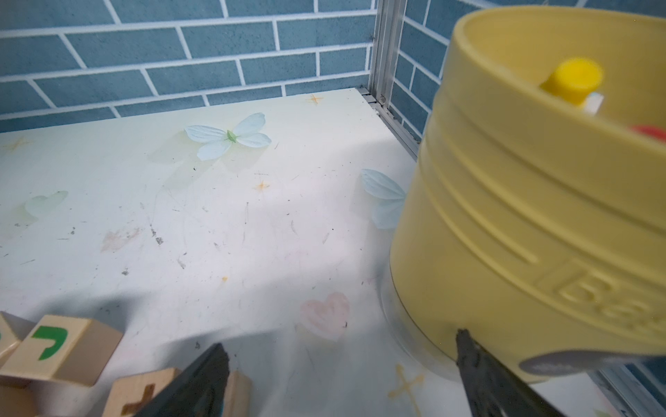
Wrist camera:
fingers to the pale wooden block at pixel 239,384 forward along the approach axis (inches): 0.5
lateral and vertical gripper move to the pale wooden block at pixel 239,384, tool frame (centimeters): left 5.6 / down 4.5
